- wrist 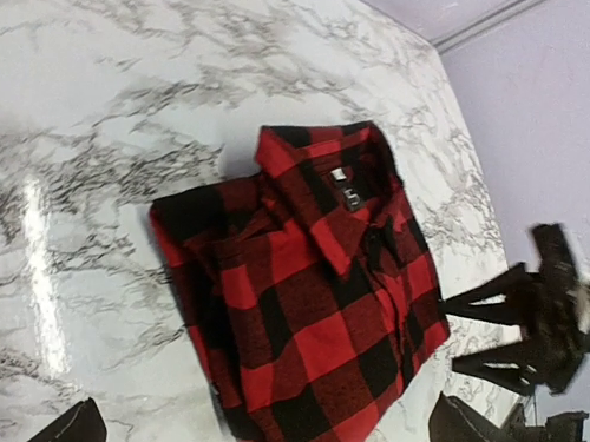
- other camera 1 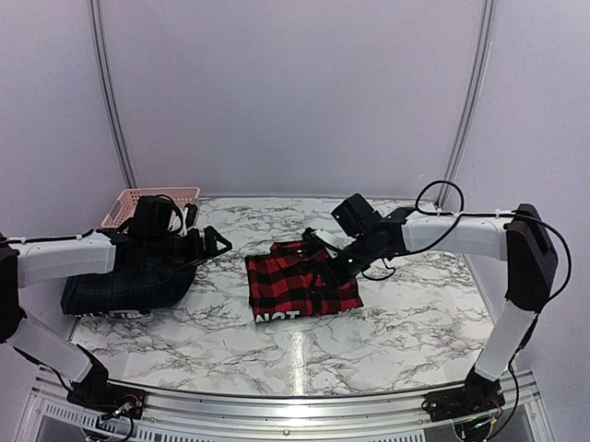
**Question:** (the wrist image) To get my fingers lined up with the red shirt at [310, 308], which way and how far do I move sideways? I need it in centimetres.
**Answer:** My estimate is 2.9 centimeters right.

